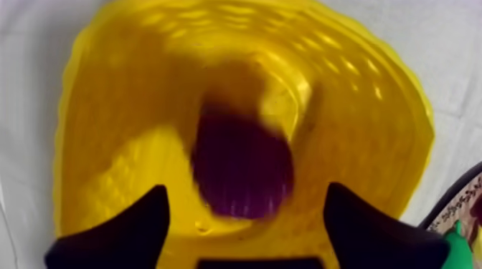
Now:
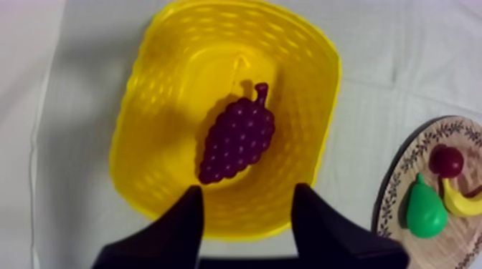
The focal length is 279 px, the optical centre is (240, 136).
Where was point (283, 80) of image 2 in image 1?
[321, 101]
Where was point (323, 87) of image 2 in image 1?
[389, 164]
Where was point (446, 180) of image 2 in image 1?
out of view
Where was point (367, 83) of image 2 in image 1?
[433, 108]
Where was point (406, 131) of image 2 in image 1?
[459, 172]
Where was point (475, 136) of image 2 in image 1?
out of view
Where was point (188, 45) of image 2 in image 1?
[169, 42]
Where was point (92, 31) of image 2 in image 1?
[37, 12]
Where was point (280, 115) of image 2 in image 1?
[309, 156]
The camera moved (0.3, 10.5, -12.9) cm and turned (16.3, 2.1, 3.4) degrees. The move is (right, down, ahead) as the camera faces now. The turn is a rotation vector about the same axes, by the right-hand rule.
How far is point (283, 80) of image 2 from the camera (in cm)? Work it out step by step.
In image 1: (321, 101)
Lens distortion: small
Without the rotation = (321, 101) rotated by (-16.3, -2.1, -3.4) degrees = (310, 176)
Parallax in y = 176 - 80 = 96 px
Pixels from centre = 176 - 136 = 40 px
Depth = (focal length × move down - pixels from centre × move ahead) / parallax = (279 × 10.5 - 40 × (-12.9)) / 96 = (2929.5 - (-516)) / 96 = 3445.5 / 96 = 35.9 cm
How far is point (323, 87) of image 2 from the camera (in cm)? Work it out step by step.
In image 1: (389, 164)
Lens distortion: too large to triangulate
Estimated depth ≈ 27.3 cm
